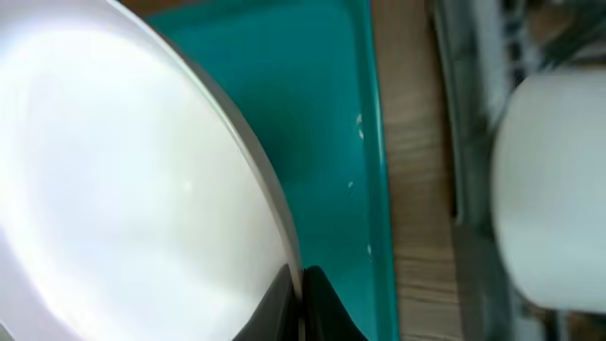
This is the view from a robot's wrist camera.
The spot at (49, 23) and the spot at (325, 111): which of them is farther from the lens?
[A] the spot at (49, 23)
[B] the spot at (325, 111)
B
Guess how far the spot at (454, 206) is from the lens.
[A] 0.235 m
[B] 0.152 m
A
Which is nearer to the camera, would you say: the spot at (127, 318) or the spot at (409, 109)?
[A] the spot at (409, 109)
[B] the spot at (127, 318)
B
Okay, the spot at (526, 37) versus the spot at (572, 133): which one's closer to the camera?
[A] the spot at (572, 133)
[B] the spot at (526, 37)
A
